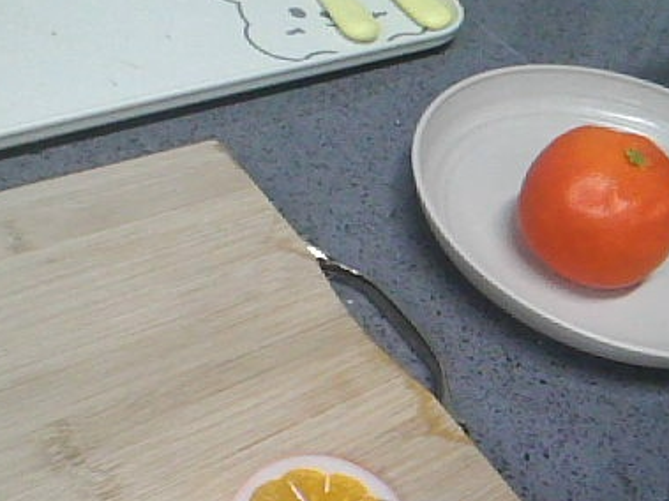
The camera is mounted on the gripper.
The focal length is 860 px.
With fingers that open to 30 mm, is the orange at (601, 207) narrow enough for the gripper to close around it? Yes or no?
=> No
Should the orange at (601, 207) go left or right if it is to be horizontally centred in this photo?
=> Left
